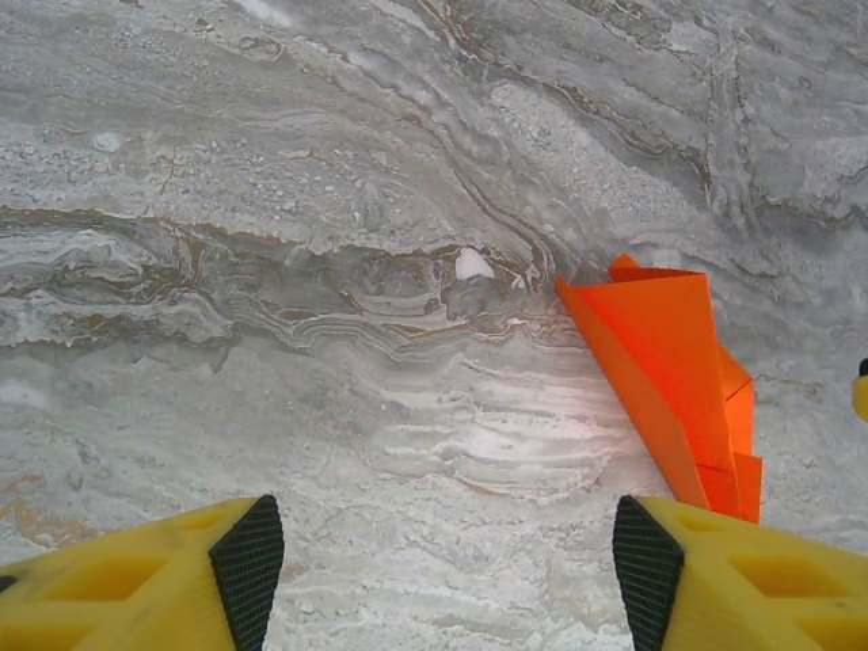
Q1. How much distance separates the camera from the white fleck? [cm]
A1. 28.2 cm

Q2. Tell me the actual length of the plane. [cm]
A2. 14.8 cm

